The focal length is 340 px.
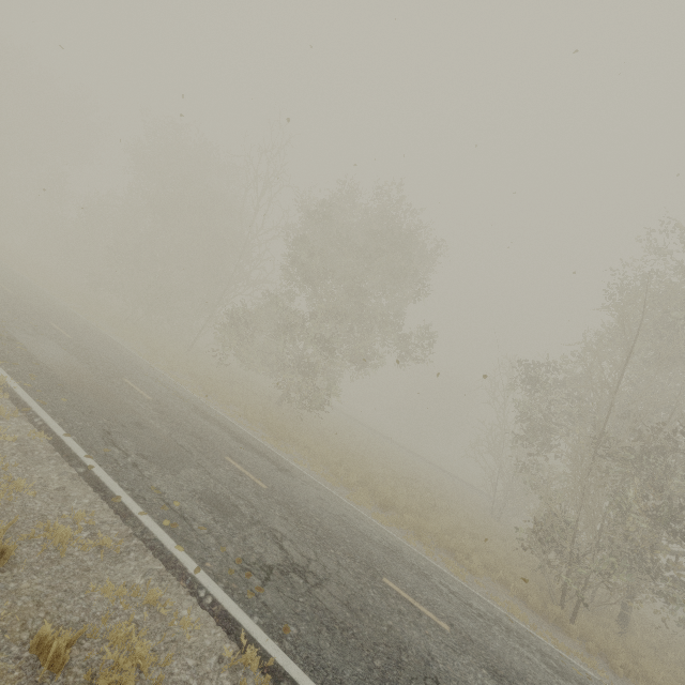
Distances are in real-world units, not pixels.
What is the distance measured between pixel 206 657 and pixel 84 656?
4.20ft

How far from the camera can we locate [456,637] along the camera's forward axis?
669 centimetres

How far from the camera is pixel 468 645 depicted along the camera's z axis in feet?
21.7

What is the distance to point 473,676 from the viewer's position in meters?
5.79

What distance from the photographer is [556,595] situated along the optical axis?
12906 mm

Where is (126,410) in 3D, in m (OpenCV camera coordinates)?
(-5.73, 1.80, 9.09)

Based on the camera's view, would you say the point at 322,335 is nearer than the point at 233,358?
Yes

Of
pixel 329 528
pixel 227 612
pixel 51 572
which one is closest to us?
pixel 51 572

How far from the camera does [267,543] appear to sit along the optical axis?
21.4 ft

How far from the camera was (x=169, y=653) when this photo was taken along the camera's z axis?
386 cm

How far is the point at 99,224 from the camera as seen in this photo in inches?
1120

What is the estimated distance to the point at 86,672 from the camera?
3.28 metres

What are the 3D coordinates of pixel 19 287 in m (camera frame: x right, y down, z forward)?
(-15.90, -2.72, 16.88)

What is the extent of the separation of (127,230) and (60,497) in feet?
98.3

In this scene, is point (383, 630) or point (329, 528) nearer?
point (383, 630)

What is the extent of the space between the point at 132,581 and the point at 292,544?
3130mm

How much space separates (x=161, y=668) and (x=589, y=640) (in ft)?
44.9

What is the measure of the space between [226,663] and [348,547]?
171 inches

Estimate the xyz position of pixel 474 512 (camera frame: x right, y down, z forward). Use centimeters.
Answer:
(852, 1094, 2208)

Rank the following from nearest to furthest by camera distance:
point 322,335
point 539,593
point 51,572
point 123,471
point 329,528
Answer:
point 51,572 < point 123,471 < point 329,528 < point 539,593 < point 322,335

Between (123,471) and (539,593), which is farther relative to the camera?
(539,593)

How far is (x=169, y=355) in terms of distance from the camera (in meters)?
21.2
